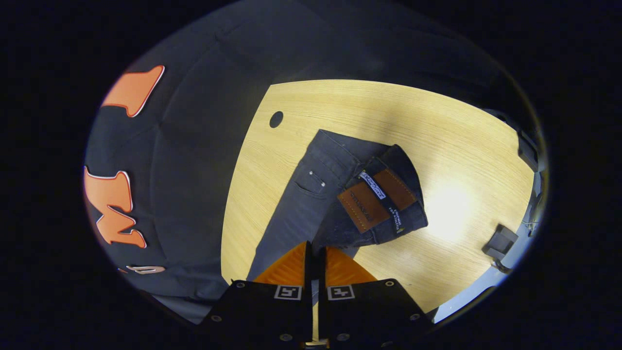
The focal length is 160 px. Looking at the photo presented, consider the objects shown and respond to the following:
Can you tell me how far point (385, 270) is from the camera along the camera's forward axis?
0.188 meters

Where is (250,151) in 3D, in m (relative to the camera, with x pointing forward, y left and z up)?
(0.442, 0.193, 0.097)

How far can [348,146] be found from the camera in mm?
256

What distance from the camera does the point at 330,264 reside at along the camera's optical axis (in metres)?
0.091

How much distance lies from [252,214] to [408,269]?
0.401 m

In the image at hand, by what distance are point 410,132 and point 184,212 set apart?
0.646 metres

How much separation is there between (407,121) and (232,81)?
0.464m

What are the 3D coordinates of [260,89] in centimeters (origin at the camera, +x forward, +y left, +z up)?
(41.9, 17.6, 34.5)

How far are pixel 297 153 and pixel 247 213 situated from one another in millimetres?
257

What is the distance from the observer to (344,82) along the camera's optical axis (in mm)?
275

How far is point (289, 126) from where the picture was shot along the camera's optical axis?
1.157 ft

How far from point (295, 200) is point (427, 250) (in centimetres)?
26.4

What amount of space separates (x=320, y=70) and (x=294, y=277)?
674 mm

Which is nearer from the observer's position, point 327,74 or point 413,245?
point 413,245

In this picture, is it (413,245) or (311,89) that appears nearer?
(413,245)

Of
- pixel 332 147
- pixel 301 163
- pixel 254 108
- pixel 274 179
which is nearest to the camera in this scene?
pixel 332 147

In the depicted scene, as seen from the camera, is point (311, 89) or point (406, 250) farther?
point (311, 89)

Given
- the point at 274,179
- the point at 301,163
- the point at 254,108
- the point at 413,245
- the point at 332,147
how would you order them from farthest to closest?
the point at 254,108 > the point at 274,179 > the point at 301,163 > the point at 332,147 > the point at 413,245

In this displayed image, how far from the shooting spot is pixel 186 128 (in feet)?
0.940

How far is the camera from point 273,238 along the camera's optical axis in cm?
34.1

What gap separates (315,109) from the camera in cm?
31.3

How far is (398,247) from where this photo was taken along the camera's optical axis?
186 millimetres

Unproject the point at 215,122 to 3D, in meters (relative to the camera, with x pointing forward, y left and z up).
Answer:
(0.357, 0.280, 0.186)
